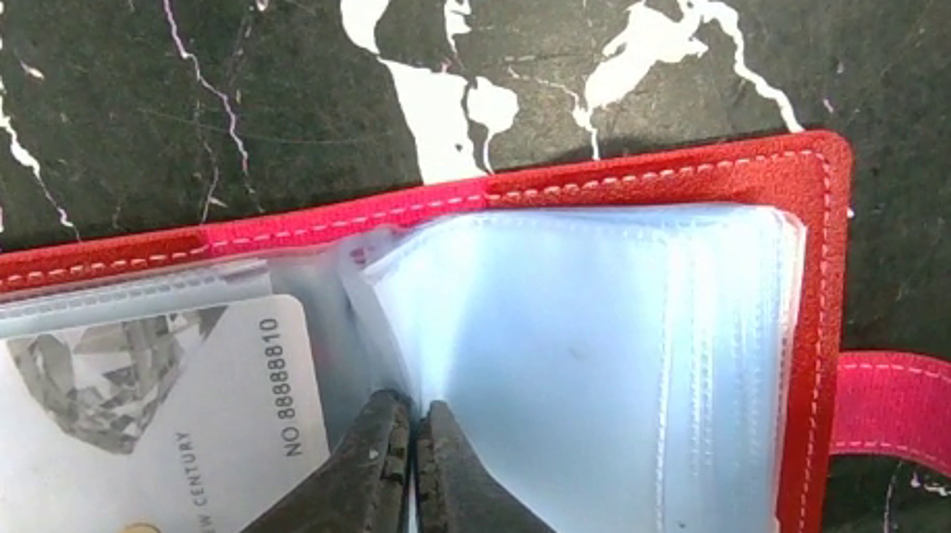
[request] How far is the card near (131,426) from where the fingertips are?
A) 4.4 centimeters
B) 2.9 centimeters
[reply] A
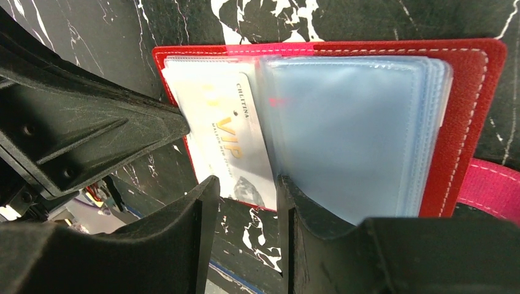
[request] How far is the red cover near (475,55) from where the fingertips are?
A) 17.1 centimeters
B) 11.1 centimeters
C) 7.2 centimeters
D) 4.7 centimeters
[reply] B
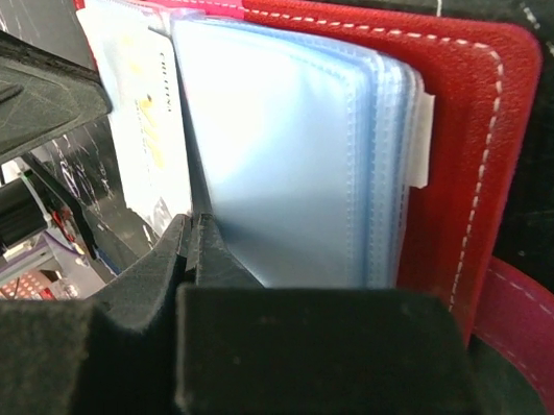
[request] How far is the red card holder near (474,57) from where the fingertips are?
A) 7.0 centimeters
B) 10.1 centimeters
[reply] B
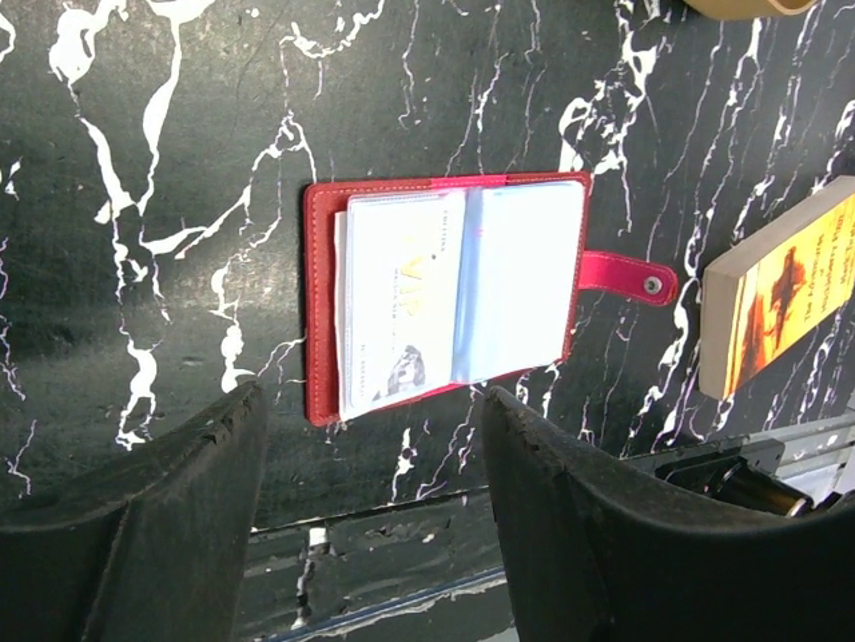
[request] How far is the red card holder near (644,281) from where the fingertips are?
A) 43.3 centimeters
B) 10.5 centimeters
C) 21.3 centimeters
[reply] C
